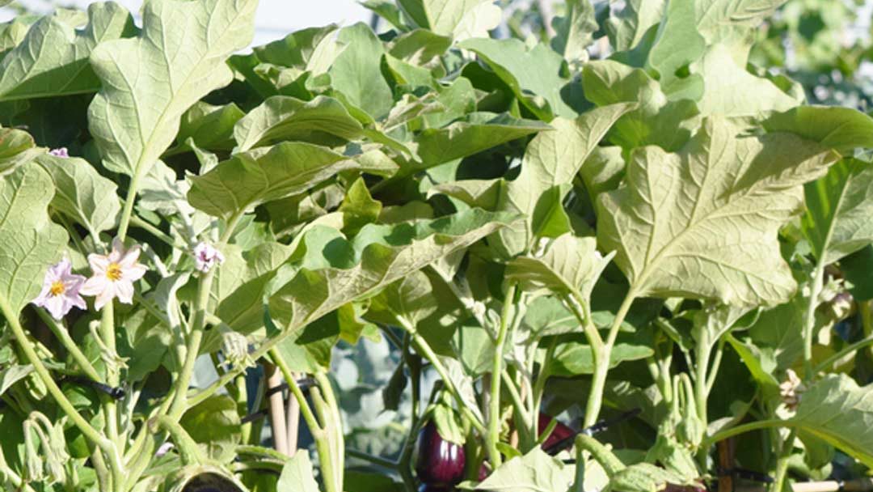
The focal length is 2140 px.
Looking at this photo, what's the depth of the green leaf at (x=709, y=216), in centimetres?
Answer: Somewhere near 184.3 cm.
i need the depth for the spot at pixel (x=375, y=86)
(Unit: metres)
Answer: The depth is 1.863 m.
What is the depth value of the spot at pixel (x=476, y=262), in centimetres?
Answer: Somewhere near 194.2 cm.
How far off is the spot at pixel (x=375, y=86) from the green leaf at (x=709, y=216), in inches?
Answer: Just about 12.2 in.
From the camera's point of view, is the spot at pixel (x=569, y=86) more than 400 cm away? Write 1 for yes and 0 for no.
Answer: 0
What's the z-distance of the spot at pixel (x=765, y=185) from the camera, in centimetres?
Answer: That's 182.0 cm.
